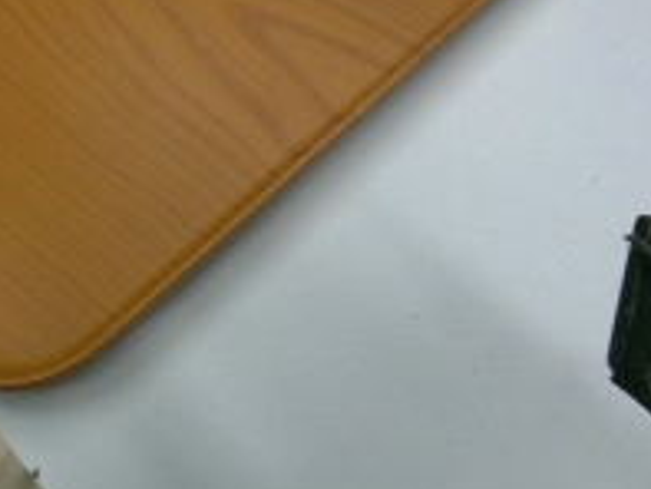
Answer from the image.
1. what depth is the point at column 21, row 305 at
0.186 meters
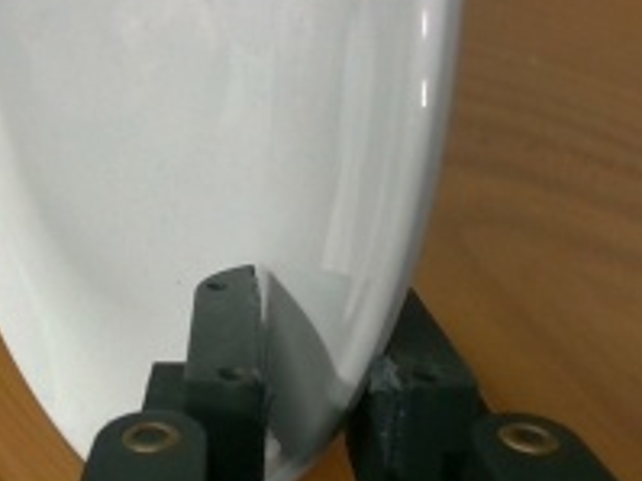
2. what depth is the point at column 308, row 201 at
0.098 meters
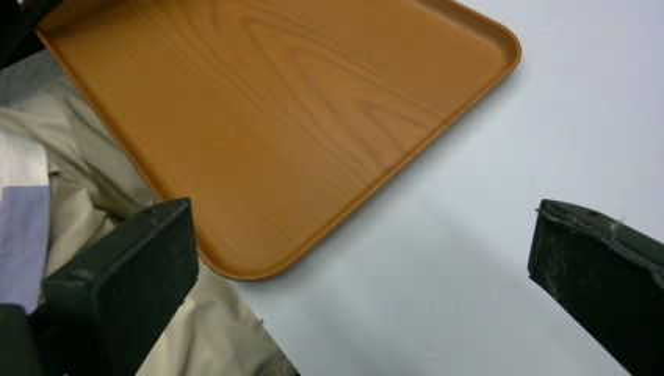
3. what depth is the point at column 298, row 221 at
0.201 meters
